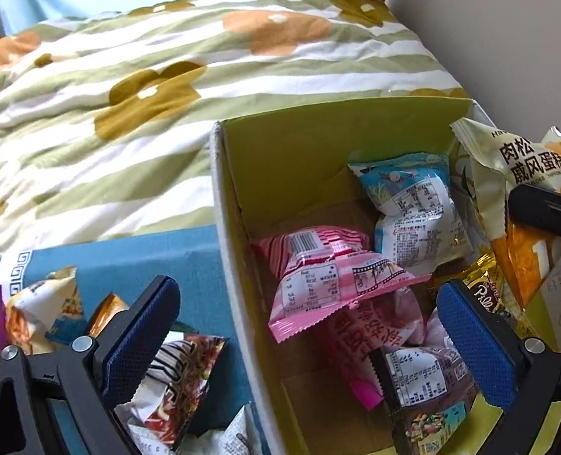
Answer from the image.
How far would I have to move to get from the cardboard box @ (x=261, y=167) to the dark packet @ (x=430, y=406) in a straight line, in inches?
approximately 8.2 inches
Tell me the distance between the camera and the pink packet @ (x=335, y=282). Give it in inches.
approximately 7.8 inches
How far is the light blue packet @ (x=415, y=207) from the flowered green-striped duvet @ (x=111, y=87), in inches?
approximately 27.2 inches
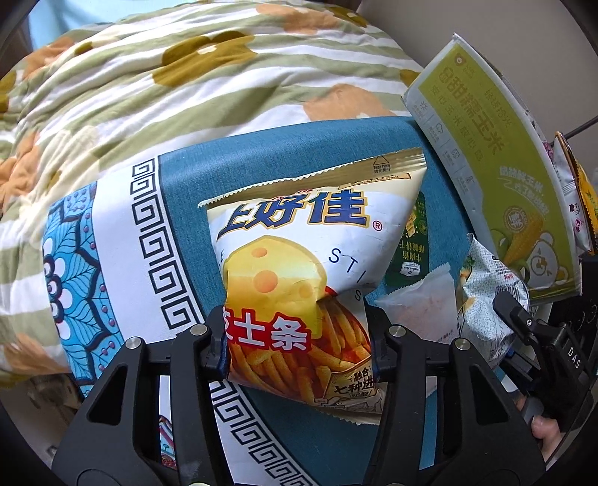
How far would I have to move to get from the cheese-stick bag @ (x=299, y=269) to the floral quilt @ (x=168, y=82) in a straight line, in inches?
approximately 19.3 inches
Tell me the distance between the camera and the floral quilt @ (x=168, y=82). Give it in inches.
approximately 13.6 inches
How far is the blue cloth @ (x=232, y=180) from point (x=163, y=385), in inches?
approximately 5.7 inches
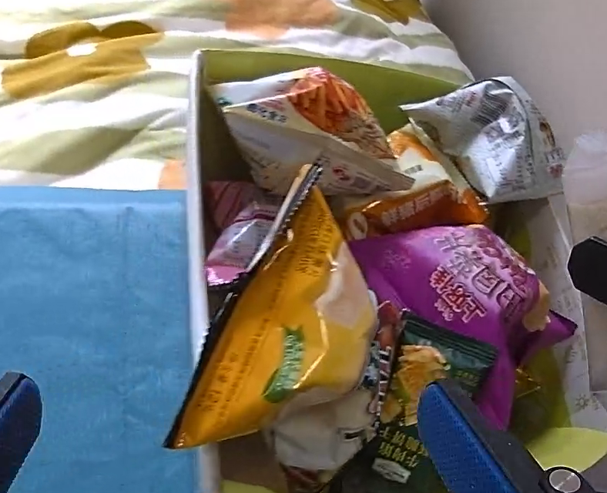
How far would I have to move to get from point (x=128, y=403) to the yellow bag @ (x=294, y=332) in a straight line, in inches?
approximately 6.4 inches
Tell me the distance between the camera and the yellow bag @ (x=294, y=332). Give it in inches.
approximately 6.8 inches
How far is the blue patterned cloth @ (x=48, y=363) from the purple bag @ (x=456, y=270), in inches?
approximately 10.0 inches
